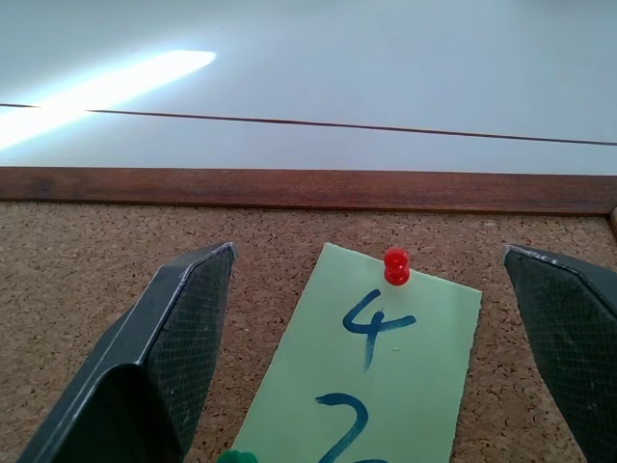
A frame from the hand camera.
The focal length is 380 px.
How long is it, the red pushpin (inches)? 0.5 in
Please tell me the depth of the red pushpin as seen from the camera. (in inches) 4.8 in
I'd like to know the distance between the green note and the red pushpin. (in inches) 1.3 in
